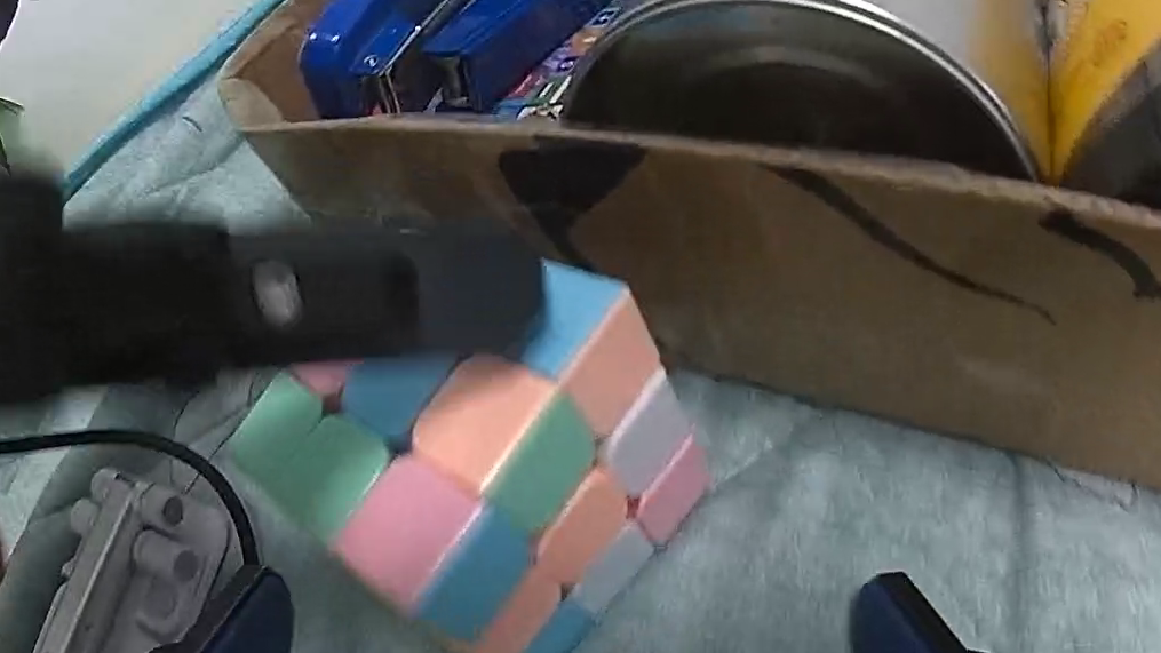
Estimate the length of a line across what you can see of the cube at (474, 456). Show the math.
Actual span ≈ 5.8 cm
Opposite edges: (364, 582), (625, 287)
Span in pixels = sqrt((625 - 364)^2 + (582 - 287)^2) = 394 px
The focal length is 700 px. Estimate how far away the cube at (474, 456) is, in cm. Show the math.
Distance = focal length * actual span / span in pixels = 700 * 5.8 / 394 = 10.3 cm
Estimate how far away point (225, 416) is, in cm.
21.7
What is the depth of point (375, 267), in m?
0.084
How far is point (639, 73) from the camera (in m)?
0.108
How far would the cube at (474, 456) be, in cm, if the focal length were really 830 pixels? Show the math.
Distance = focal length * actual span / span in pixels = 830 * 5.8 / 394 = 12.2 cm
